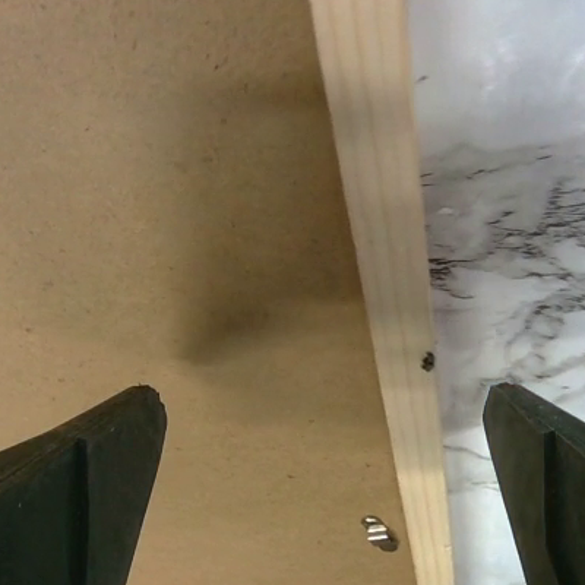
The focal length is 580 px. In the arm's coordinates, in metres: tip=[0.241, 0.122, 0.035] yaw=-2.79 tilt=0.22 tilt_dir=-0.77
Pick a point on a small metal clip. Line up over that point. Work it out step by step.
Small metal clip: at (380, 536)
Going straight down, the gripper lands at: (330, 361)
Gap right in the image ≈ 0.016 m
Gap up in the image ≈ -0.089 m
Image right, in the arm's axes = (cos(yaw), sin(yaw)) = (cos(-2.79), sin(-2.79)) = (-0.939, -0.344)
Image up, in the arm's axes = (-sin(yaw), cos(yaw)) = (0.344, -0.939)
Move = gap right * image right + gap up * image up = 0.016 * (-0.939, -0.344) + (-0.089) * (0.344, -0.939) = (-0.046, 0.078) m
Goal = tip + move = (0.241, 0.122) + (-0.046, 0.078) = (0.195, 0.200) m
Distance to move = sqrt((-0.046)^2 + 0.078^2) = 0.091 m
Lined up already (within 0.02 m)? 0.091 >= 0.02, so no
